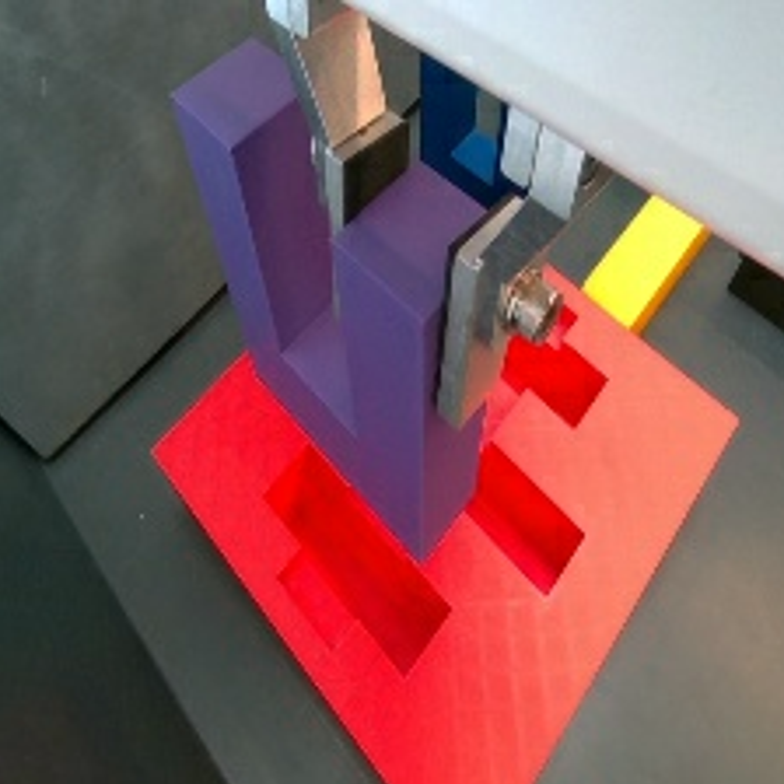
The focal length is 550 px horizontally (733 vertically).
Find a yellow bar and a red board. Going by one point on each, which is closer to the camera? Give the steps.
Yellow bar: pixel (659, 243), depth ~ 36.4 cm
Red board: pixel (460, 673), depth ~ 25.4 cm
Comparison: 25.4 < 36.4
Closer to the camera: red board
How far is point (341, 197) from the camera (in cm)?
13.3
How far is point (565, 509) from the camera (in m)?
0.28
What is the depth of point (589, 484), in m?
0.28
